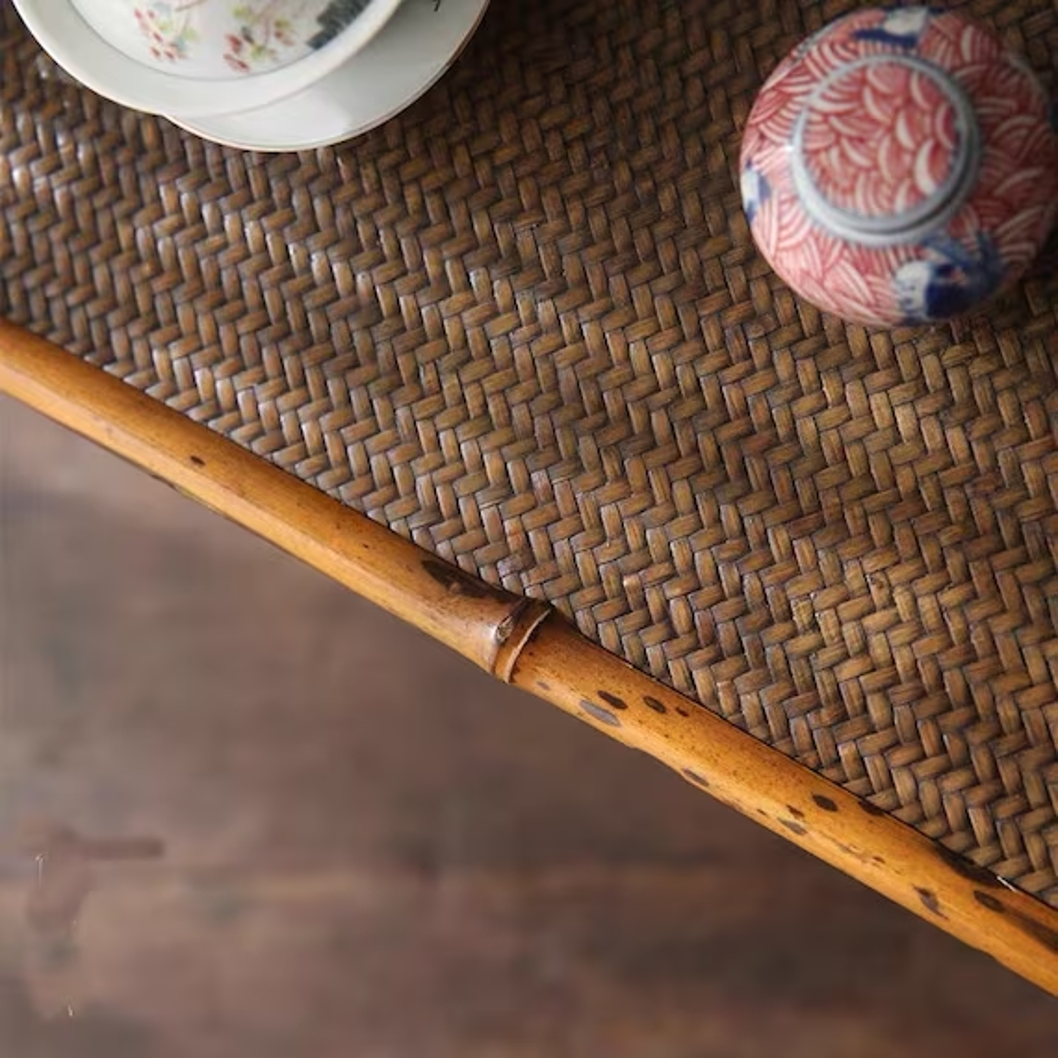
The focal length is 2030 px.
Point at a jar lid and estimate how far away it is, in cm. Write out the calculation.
Pixel: (886, 149)
Edges: (821, 223), (949, 77)
Span in the image = √((949 − 821)² + (223 − 77)²) = 194 px
Physical span ≈ 4.2 cm
Depth = focal length × physical span / span in the image = 2030 × 4.2 / 194 = 43.9 cm
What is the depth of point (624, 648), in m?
0.530
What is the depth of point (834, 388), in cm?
51.9
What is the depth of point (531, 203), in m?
0.540
